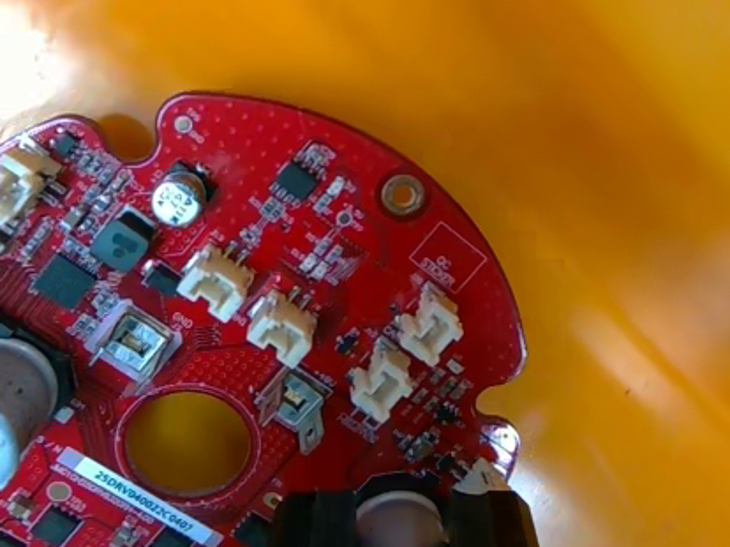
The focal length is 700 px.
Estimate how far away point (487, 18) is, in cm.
11.2
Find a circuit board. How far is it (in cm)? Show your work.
Position in the image: (277, 267)
Opposite edges: (55, 369), (519, 369)
Size in pixels = 519 - 55 = 464 px
True size ≈ 6.9 cm
Depth = focal length * true size / size in pixels = 700 * 6.9 / 464 = 10.4 cm
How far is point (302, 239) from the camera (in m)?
0.101
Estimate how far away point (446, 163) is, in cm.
11.5
